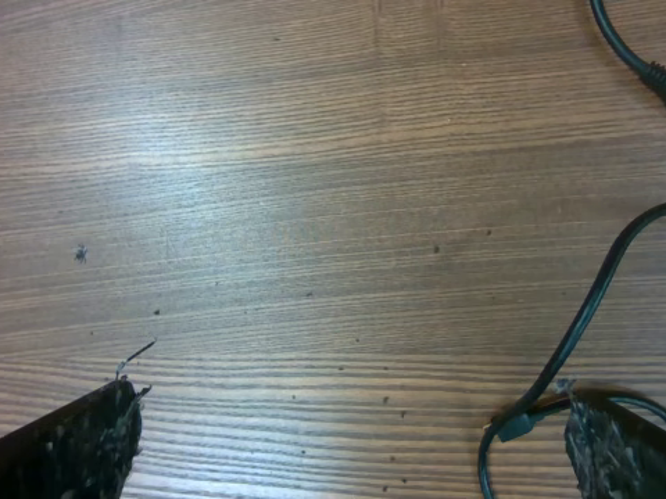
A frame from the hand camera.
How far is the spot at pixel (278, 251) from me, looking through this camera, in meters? 0.285 meters or so.
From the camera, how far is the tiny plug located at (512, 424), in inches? Looks like 10.4 inches.
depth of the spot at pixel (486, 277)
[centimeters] Looks like 26.2 centimeters.
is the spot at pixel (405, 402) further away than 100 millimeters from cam yes
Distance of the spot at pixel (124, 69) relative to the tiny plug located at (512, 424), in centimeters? Straight line: 33.0 centimeters.
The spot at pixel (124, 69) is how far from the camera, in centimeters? Estimated at 29.7 centimeters.
